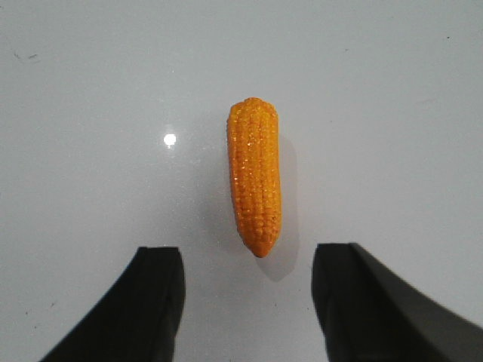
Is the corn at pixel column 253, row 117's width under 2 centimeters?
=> no
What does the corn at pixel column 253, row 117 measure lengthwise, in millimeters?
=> 135
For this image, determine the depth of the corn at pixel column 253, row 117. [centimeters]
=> 31.4
